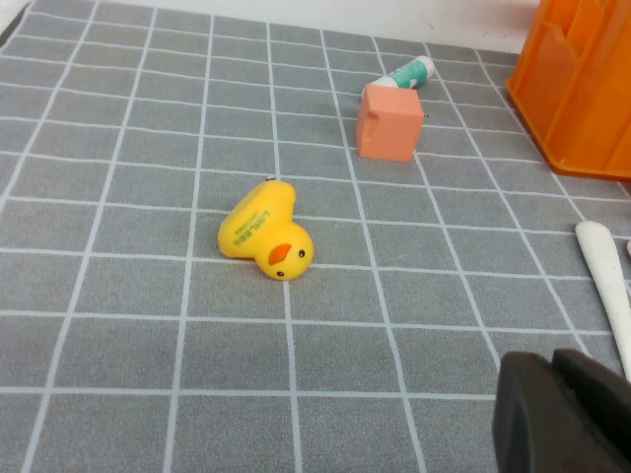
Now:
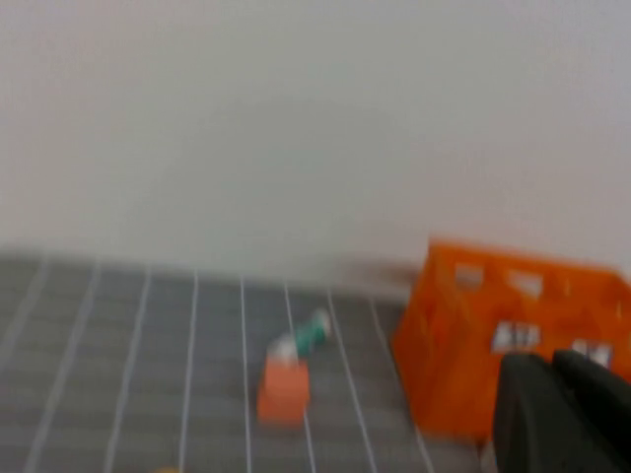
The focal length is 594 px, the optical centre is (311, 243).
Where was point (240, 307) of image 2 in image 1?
[322, 56]
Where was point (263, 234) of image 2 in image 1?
out of view
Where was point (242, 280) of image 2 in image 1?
[321, 31]
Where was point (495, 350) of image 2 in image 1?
out of view
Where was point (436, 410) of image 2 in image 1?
[582, 136]
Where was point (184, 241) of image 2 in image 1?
out of view
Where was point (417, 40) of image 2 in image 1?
out of view
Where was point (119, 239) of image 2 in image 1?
out of view
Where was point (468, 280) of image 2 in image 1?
out of view
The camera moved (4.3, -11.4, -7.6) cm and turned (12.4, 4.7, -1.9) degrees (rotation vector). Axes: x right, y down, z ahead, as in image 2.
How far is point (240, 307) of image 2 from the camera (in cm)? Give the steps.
In image 1: (322, 56)
Lens distortion: small
Corrected for the turn = (322, 56) rotated by (-12.4, -4.7, 1.9) degrees = (277, 190)
Disparity in y = 190 - 307 = -117 px
Pixels from centre = 190 - 243 = -53 px
Depth = (focal length * move down - pixels from centre * move ahead) / disparity = (594 * (-11.4) - (-53) * (-7.6)) / (-117) = (-6771.6 - 402.8) / (-117) = -7174.4 / (-117) = 61.3 cm
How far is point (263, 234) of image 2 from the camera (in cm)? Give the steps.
In image 1: out of view, so can't triangulate
Depth by eye ~ 63.4 cm
